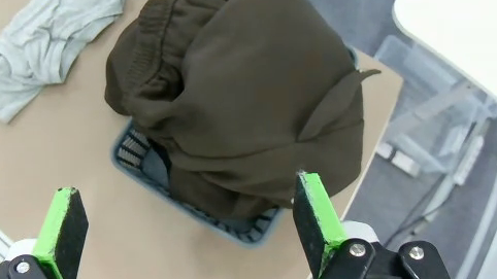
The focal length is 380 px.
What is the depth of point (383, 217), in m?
1.367
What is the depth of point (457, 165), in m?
1.359
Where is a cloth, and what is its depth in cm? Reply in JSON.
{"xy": [78, 0], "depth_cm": 65.4}
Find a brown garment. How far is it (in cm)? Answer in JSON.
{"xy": [230, 74], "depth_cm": 35.5}
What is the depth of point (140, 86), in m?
0.412
